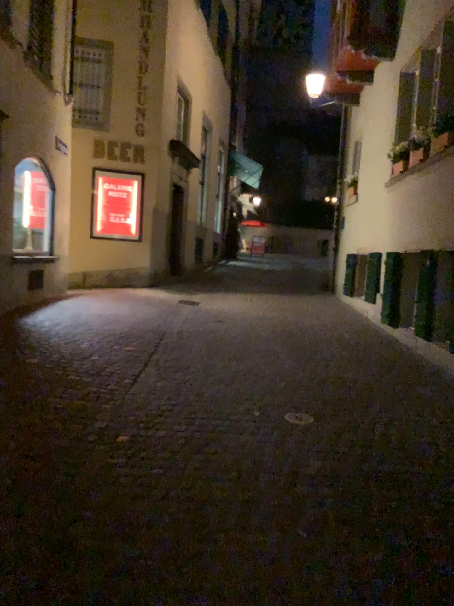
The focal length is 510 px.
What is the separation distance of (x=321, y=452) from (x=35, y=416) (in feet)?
6.10

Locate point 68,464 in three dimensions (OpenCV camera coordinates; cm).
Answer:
(-87, 93, 280)

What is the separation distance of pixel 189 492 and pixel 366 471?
1.03 m

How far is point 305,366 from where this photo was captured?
4.95 m

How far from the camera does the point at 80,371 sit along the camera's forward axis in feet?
14.7

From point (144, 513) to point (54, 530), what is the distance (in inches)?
15.6

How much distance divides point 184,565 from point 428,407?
8.91ft

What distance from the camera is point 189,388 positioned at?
4207mm

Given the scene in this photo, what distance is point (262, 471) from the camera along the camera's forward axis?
284 cm

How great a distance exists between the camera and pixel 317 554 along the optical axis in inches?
82.8

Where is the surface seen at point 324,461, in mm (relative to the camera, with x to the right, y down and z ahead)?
(578, 974, 2990)

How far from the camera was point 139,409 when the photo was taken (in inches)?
146

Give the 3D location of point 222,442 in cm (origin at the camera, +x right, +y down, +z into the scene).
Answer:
(-2, 92, 318)

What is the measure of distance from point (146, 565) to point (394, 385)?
3172mm

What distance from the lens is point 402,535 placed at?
2.27 metres

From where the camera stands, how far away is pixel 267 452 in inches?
121

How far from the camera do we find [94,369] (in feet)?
14.9
